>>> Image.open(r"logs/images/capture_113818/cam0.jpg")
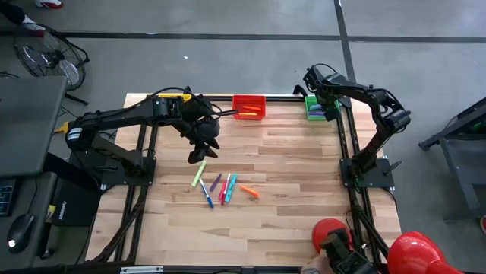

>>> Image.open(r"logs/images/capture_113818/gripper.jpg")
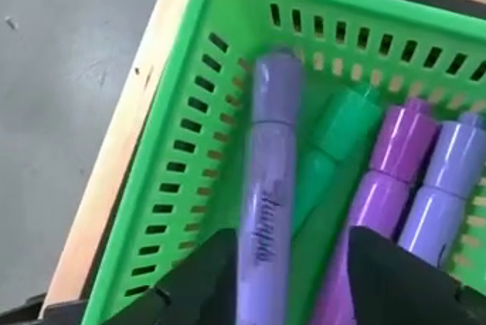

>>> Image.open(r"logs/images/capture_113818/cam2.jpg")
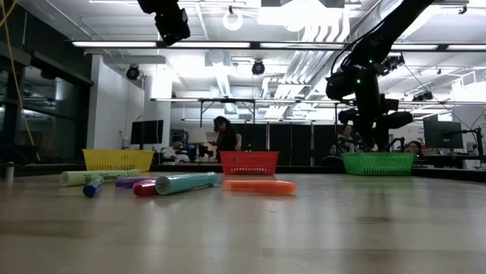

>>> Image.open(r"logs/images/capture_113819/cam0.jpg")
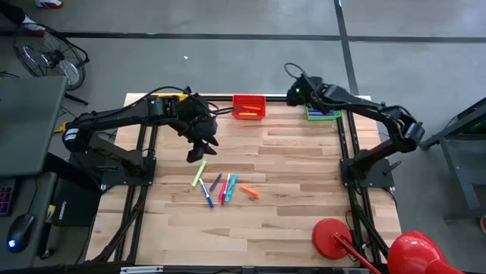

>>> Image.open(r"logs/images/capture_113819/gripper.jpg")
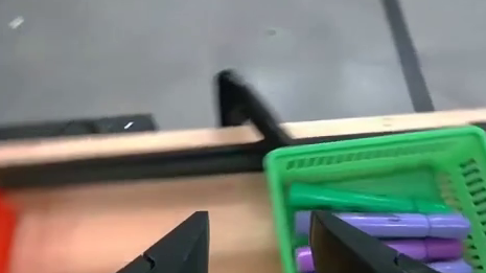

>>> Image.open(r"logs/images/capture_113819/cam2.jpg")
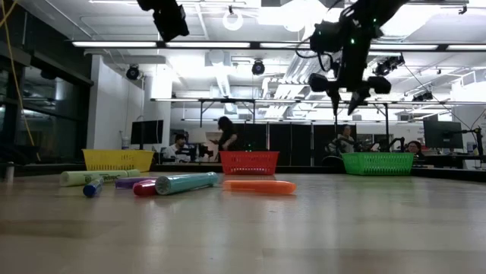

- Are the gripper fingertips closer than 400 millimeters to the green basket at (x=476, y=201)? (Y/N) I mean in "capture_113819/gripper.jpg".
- Y
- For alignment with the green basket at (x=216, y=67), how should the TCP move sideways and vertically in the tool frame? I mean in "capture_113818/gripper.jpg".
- 23 millimeters left, 32 millimeters up
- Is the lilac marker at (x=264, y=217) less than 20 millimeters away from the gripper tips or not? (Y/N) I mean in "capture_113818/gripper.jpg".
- N
